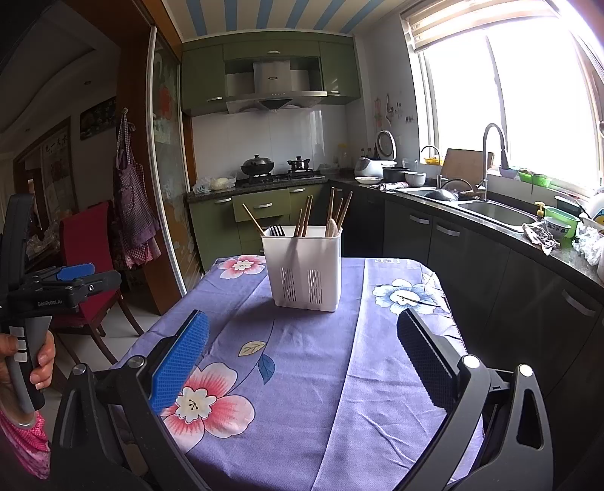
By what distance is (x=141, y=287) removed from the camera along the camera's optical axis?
6.721 ft

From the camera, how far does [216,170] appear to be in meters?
2.320

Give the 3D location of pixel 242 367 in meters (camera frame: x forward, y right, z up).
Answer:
(0.336, -0.093, -0.192)

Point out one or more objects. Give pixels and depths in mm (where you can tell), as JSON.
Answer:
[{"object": "white slotted utensil holder", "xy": [304, 266], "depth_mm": 426}, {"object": "pale spoon", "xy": [331, 227], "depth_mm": 399}, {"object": "fork", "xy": [278, 229], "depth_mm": 469}, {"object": "table", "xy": [302, 359], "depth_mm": 346}, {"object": "red chair", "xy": [87, 236]}, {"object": "sink", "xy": [495, 213], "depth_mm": 884}]

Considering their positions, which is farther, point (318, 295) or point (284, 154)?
point (284, 154)

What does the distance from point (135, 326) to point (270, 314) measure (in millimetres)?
1482

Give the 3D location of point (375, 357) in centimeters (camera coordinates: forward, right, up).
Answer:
(32.9, 12.0, -17.3)

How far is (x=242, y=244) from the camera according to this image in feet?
6.964

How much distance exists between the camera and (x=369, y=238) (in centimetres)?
156.9

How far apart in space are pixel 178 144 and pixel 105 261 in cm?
123.2

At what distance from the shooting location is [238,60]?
1.638 metres

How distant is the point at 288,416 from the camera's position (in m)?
0.250

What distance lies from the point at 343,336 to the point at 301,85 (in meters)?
2.704

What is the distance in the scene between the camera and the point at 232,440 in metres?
0.211

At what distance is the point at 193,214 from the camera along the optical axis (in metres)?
1.909

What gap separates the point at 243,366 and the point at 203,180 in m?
2.121

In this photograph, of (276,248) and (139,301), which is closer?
(276,248)

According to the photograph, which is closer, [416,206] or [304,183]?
[416,206]
